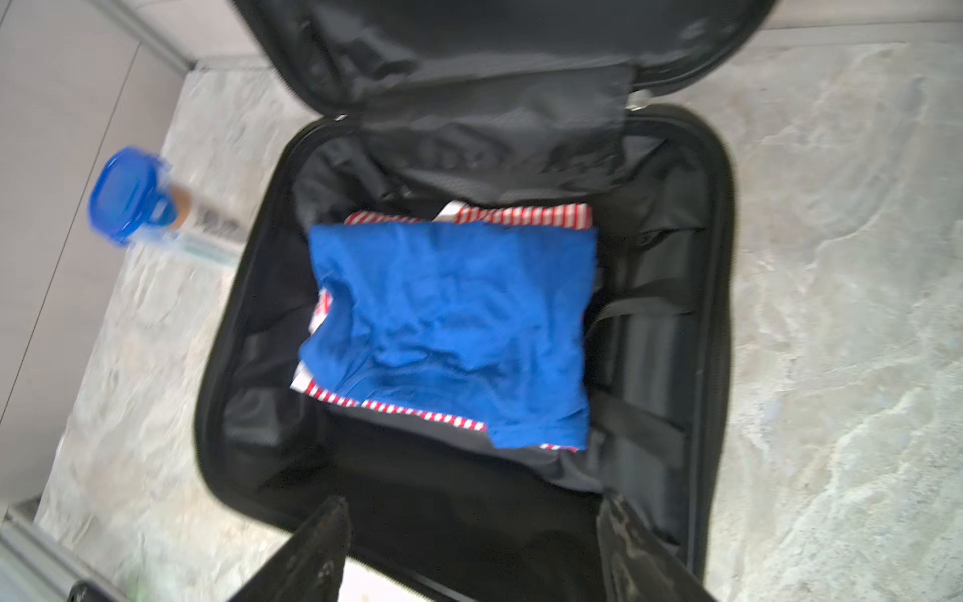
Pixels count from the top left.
To avoid the red-and-white striped cloth located at column 567, row 216, does the gripper go right or left?
a: left b: right
a
Can you tell me whether the luggage or the blue cloth located at column 449, row 331 is farther from the gripper's fingertips?
a: the luggage b: the blue cloth
a
Tell me whether the blue cloth located at column 449, row 331 needs to go down or up in the image to reach the red-and-white striped cloth located at column 567, row 216.
a: down b: up
b
Quick check: if the gripper pushes 13 cm straight ahead, do the fingertips stop short of the red-and-white striped cloth located at column 567, row 216?
a: Yes b: No
a
